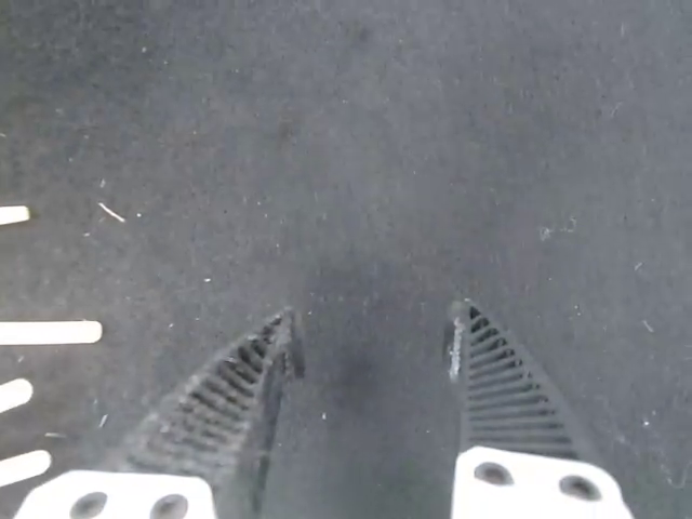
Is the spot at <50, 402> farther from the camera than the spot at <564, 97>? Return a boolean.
false
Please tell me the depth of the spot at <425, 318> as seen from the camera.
About 15.2 centimetres.
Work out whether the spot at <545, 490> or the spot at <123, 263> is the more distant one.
That's the spot at <123, 263>.
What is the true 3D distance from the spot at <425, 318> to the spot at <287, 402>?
Roughly 4.9 centimetres in a straight line.
